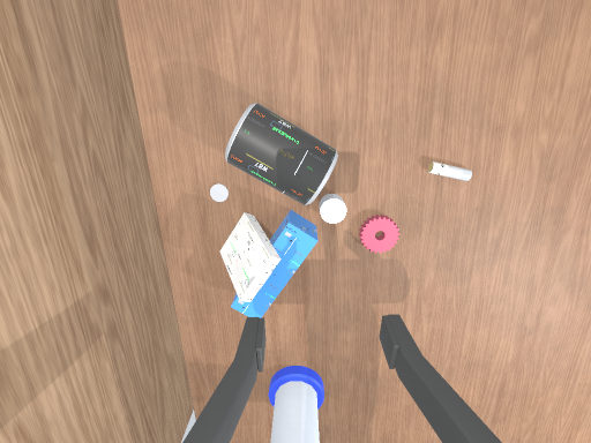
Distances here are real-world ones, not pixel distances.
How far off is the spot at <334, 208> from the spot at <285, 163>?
97 millimeters

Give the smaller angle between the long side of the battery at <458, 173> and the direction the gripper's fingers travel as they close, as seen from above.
13°

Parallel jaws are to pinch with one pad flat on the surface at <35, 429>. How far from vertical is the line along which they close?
90°

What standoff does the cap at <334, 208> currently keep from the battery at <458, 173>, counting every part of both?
111 millimeters

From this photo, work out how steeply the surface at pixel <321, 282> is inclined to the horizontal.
0°

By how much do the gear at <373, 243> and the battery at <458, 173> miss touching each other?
74 millimeters

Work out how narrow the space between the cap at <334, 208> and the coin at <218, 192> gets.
121 millimeters

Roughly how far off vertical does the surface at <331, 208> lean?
90°

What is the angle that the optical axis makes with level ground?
72°

